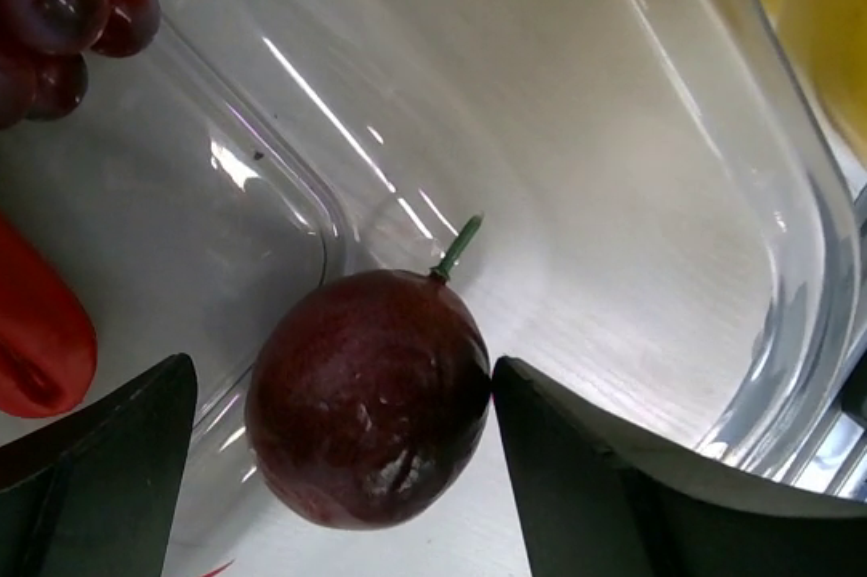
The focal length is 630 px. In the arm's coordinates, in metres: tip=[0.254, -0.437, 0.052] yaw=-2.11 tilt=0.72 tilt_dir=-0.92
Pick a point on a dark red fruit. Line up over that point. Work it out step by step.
Dark red fruit: at (367, 399)
Spot straight below the gripper: (348, 375)
Offset right in the picture ≈ -0.002 m
Offset up in the picture ≈ 0.001 m
Picture right, in the arm's axes = (cos(yaw), sin(yaw)) = (cos(-2.11), sin(-2.11)) = (-0.513, -0.858)
Picture up, in the arm's axes = (-sin(yaw), cos(yaw)) = (0.858, -0.513)
Move = offset right × picture right + offset up × picture up = -0.002 × (-0.513, -0.858) + 0.001 × (0.858, -0.513) = (0.002, 0.001) m
New position = tip + move = (0.254, -0.437) + (0.002, 0.001) = (0.256, -0.436) m
Distance to move = √(0.002² + 0.001²) = 0.002 m
Lined up before moving (within 0.02 m)? 0.002 < 0.02, so yes
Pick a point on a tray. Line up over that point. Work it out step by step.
Tray: at (790, 305)
Spot straight below the gripper: (348, 375)
Offset right in the picture ≈ 0.199 m
Offset up in the picture ≈ -0.003 m
Picture right, in the arm's axes = (cos(yaw), sin(yaw)) = (cos(-2.11), sin(-2.11)) = (-0.513, -0.858)
Picture up, in the arm's axes = (-sin(yaw), cos(yaw)) = (0.858, -0.513)
Move = offset right × picture right + offset up × picture up = 0.199 × (-0.513, -0.858) + (-0.003) × (0.858, -0.513) = (-0.105, -0.169) m
New position = tip + move = (0.254, -0.437) + (-0.105, -0.169) = (0.149, -0.606) m
Distance to move = √((-0.105)² + (-0.169)²) = 0.199 m
Lined up before moving (within 0.02 m)? 0.199 ≥ 0.02, so no
